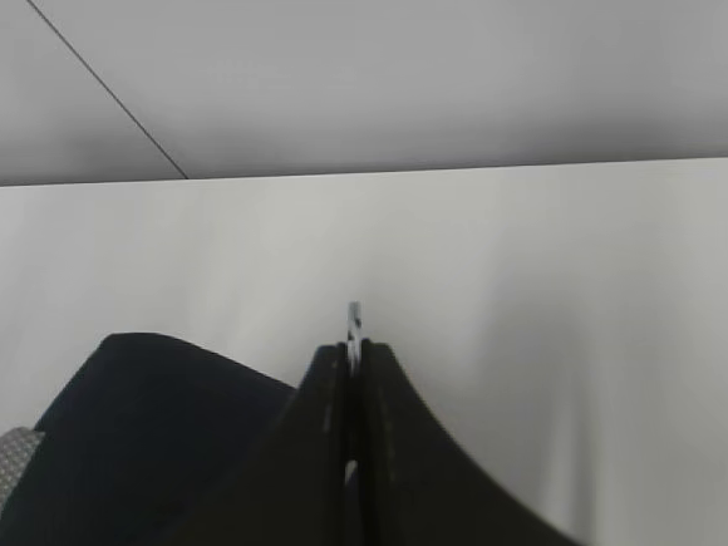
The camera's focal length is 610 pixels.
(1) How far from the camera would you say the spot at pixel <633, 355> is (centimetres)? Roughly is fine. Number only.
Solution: 31
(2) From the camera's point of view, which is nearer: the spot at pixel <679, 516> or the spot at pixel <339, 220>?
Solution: spot at pixel <679, 516>
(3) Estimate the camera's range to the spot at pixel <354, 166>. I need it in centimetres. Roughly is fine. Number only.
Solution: 48
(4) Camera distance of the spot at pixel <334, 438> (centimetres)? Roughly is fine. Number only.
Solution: 8
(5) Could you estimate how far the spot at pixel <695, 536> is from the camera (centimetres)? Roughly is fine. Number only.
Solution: 27
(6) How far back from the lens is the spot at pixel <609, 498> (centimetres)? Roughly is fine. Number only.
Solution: 28
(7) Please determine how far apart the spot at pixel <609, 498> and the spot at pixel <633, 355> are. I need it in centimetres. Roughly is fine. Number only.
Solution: 7
